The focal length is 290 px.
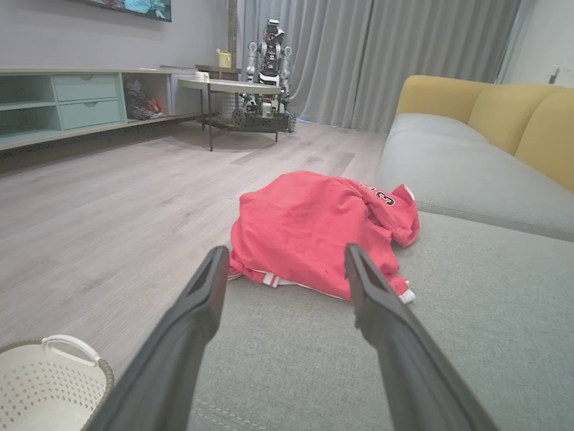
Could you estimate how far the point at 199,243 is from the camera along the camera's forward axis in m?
1.07

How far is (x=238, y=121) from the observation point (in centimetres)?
281.6

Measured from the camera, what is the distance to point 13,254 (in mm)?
891

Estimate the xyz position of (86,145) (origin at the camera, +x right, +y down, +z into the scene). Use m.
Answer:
(-1.408, -0.489, 1.987)

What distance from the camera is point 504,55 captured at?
2812 mm

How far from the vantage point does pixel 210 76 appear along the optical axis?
2.66 metres

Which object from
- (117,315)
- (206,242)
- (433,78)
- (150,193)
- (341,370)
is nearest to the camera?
(341,370)

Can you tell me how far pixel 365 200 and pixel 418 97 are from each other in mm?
2594

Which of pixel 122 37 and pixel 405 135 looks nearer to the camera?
pixel 405 135

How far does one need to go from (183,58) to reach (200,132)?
0.74 m

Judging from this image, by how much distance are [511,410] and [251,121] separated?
2.81 meters

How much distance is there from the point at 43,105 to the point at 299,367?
6.439 ft

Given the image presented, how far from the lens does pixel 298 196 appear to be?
1.200 feet

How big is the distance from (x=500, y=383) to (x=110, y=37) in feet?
8.73

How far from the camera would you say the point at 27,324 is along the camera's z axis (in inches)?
26.97

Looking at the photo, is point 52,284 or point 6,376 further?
point 52,284

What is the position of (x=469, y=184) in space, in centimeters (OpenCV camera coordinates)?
(47.8, -8.3, 77.3)

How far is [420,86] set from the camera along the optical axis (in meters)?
2.51

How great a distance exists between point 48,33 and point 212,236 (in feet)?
5.60

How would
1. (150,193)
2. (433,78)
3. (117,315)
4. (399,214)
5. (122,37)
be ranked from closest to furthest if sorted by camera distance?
(399,214) < (117,315) < (150,193) < (122,37) < (433,78)

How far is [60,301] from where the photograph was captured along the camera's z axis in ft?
2.50

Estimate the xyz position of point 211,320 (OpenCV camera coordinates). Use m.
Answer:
(-0.021, 0.029, 0.083)

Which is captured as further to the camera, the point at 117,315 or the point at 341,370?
the point at 117,315
